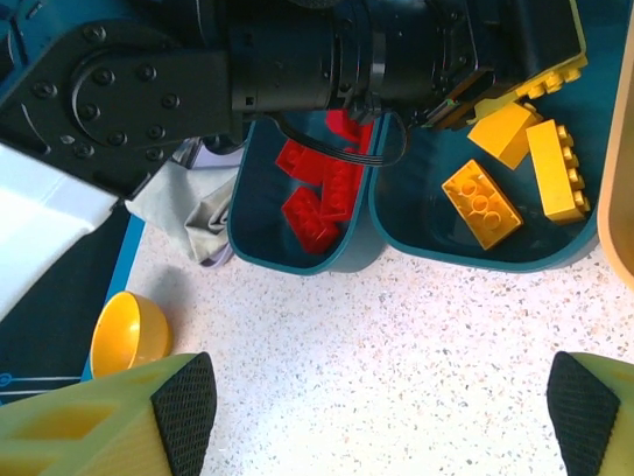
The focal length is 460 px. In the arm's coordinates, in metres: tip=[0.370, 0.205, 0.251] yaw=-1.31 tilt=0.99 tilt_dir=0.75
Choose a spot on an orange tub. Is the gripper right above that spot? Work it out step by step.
Orange tub: pixel (624, 203)
Going straight down, the gripper lands at: (610, 378)
Offset right in the image ≈ 0.032 m
Offset up in the image ≈ 0.090 m
Image right, in the arm's axes = (cos(yaw), sin(yaw)) = (cos(-1.31), sin(-1.31)) = (0.258, -0.966)
Image up, in the arm's axes = (-sin(yaw), cos(yaw)) = (0.966, 0.258)
Move = offset right × image right + offset up × image up = 0.032 × (0.258, -0.966) + 0.090 × (0.966, 0.258) = (0.095, -0.008) m
New position = tip + move = (0.370, 0.205) + (0.095, -0.008) = (0.465, 0.197) m
Distance to move = √(0.095² + (-0.008)²) = 0.095 m
Lined up (within 0.02 m)? 0.095 ≥ 0.02, so no
